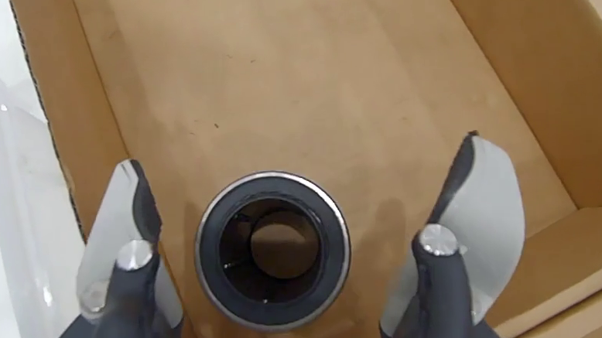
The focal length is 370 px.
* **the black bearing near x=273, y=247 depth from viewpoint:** 18.4 cm.
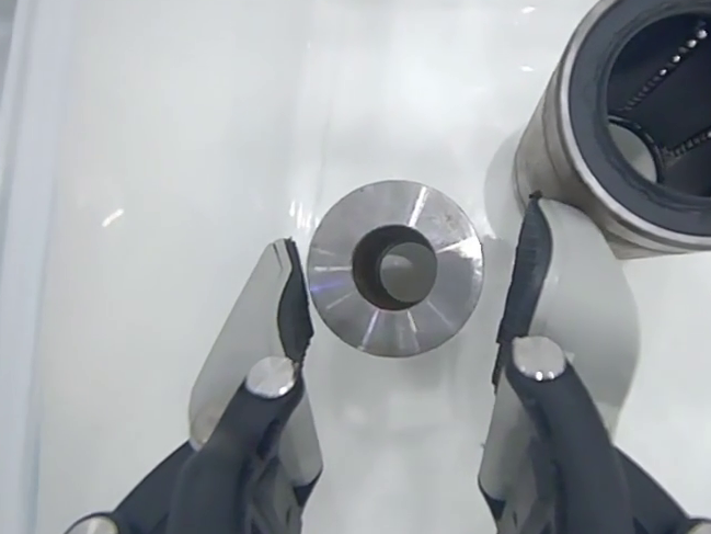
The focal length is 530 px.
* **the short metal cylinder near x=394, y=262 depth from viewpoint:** 11.0 cm.
